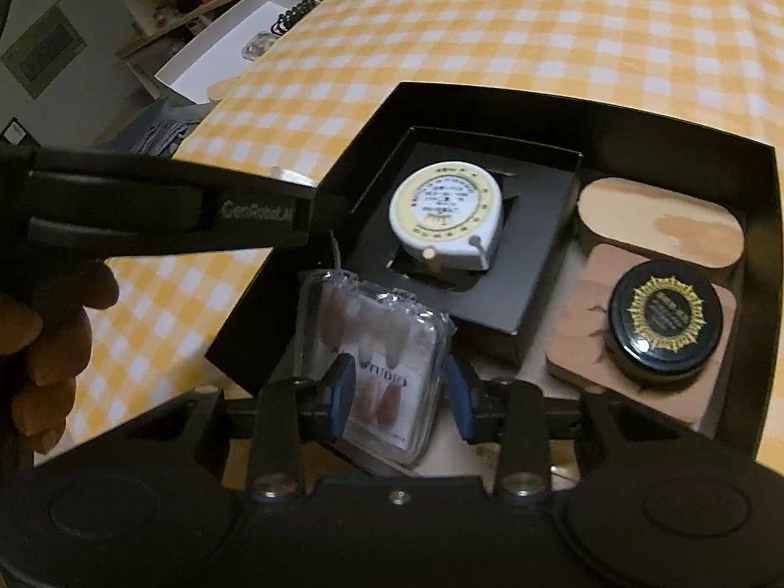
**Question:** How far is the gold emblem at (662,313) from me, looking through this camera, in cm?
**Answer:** 14.1 centimetres

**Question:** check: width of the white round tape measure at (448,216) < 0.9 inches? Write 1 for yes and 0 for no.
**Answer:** 0

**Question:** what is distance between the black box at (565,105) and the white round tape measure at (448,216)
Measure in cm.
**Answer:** 8.0 centimetres

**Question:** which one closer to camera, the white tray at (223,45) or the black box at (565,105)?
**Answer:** the black box

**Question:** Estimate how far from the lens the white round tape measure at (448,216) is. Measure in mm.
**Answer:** 191 millimetres

